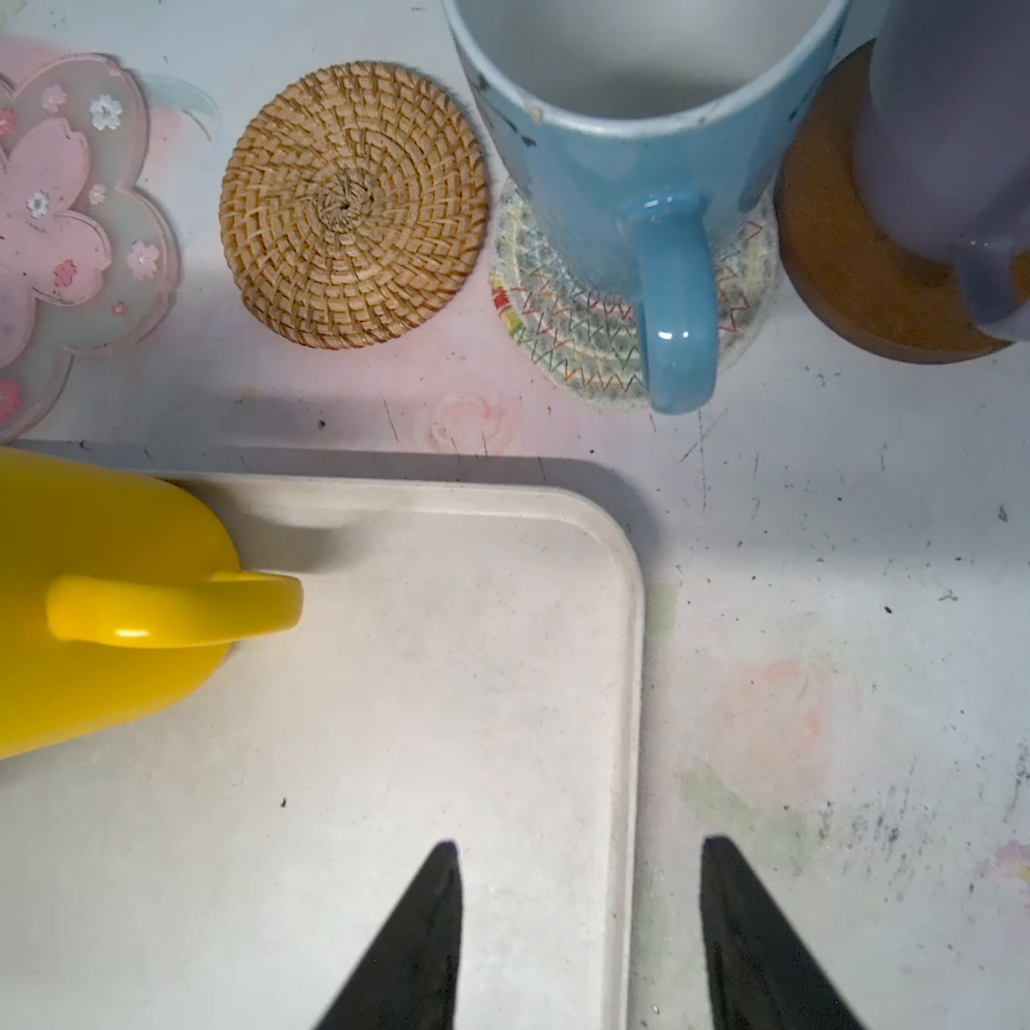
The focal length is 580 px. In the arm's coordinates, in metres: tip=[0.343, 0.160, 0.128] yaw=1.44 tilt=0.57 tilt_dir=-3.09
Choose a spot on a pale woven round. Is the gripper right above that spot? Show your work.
Pale woven round: at (352, 205)
Where the gripper would land: (608, 721)
Gap right in the picture ≈ -0.101 m
Gap up in the picture ≈ 0.182 m
Picture right, in the arm's axes = (cos(yaw), sin(yaw)) = (cos(1.44), sin(1.44)) = (0.130, 0.991)
Picture up, in the arm's axes = (-sin(yaw), cos(yaw)) = (-0.991, 0.130)
Move = gap right × picture right + gap up × picture up = -0.101 × (0.130, 0.991) + 0.182 × (-0.991, 0.130) = (-0.193, -0.076) m
Goal = tip + move = (0.343, 0.160) + (-0.193, -0.076) = (0.150, 0.084) m
Distance to move = √((-0.193)² + (-0.076)²) = 0.207 m
Lined up (within 0.02 m)? 0.207 ≥ 0.02, so no
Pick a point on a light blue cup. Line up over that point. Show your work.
Light blue cup: at (707, 112)
Where the gripper would land: (608, 721)
Gap right in the picture ≈ 0.023 m
Gap up in the picture ≈ 0.123 m
Picture right, in the arm's axes = (cos(yaw), sin(yaw)) = (cos(1.44), sin(1.44)) = (0.130, 0.991)
Picture up, in the arm's axes = (-sin(yaw), cos(yaw)) = (-0.991, 0.130)
Move = gap right × picture right + gap up × picture up = 0.023 × (0.130, 0.991) + 0.123 × (-0.991, 0.130) = (-0.119, 0.039) m
Goal = tip + move = (0.343, 0.160) + (-0.119, 0.039) = (0.224, 0.199) m
Distance to move = √((-0.119)² + 0.039²) = 0.125 m
Lined up already (within 0.02 m)? 0.125 ≥ 0.02, so no
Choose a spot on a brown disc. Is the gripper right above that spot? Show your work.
Brown disc: at (873, 291)
Where the gripper would land: (608, 721)
Gap right in the picture ≈ 0.091 m
Gap up in the picture ≈ 0.140 m
Picture right, in the arm's axes = (cos(yaw), sin(yaw)) = (cos(1.44), sin(1.44)) = (0.130, 0.991)
Picture up, in the arm's axes = (-sin(yaw), cos(yaw)) = (-0.991, 0.130)
Move = gap right × picture right + gap up × picture up = 0.091 × (0.130, 0.991) + 0.140 × (-0.991, 0.130) = (-0.127, 0.108) m
Goal = tip + move = (0.343, 0.160) + (-0.127, 0.108) = (0.216, 0.268) m
Distance to move = √((-0.127)² + 0.108²) = 0.167 m
Lined up (within 0.02 m)? 0.167 ≥ 0.02, so no
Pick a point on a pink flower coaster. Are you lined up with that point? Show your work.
Pink flower coaster: at (9, 266)
Where the gripper would land: (608, 721)
Gap right in the picture ≈ -0.255 m
Gap up in the picture ≈ 0.169 m
Picture right, in the arm's axes = (cos(yaw), sin(yaw)) = (cos(1.44), sin(1.44)) = (0.130, 0.991)
Picture up, in the arm's axes = (-sin(yaw), cos(yaw)) = (-0.991, 0.130)
Move = gap right × picture right + gap up × picture up = -0.255 × (0.130, 0.991) + 0.169 × (-0.991, 0.130) = (-0.201, -0.231) m
Goal = tip + move = (0.343, 0.160) + (-0.201, -0.231) = (0.142, -0.071) m
Distance to move = √((-0.201)² + (-0.231)²) = 0.306 m
Lined up (within 0.02 m)? 0.306 ≥ 0.02, so no
